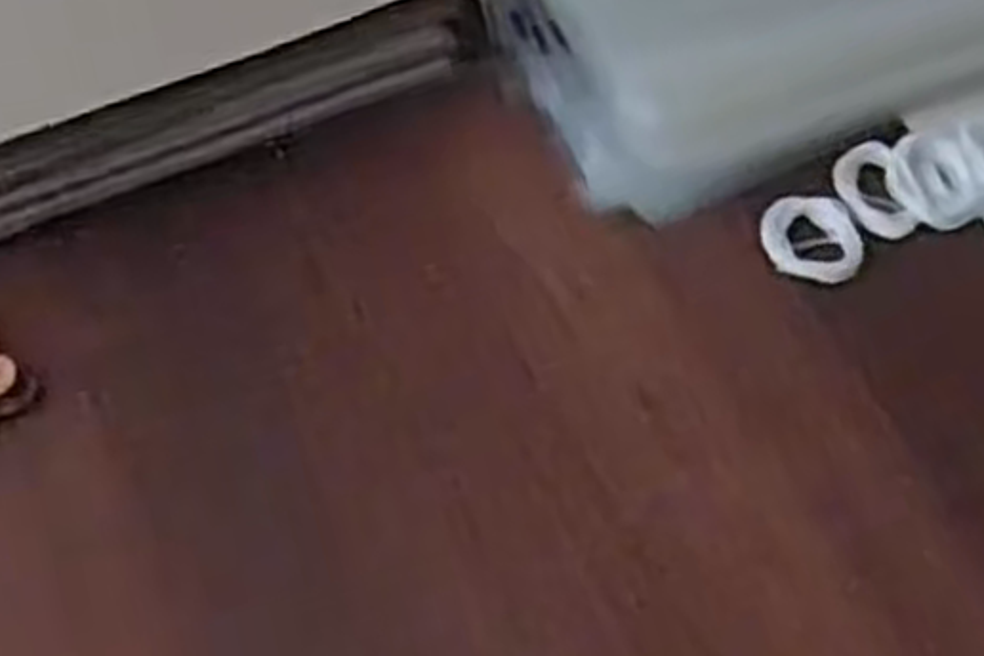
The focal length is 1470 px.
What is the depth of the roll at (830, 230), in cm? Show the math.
Opposite edges: (760, 240), (863, 240)
Real size ~ 3.5 cm
Size in pixels = 863 - 760 = 103 px
Distance = focal length * real size / size in pixels = 1470 * 3.5 / 103 = 50.0 cm
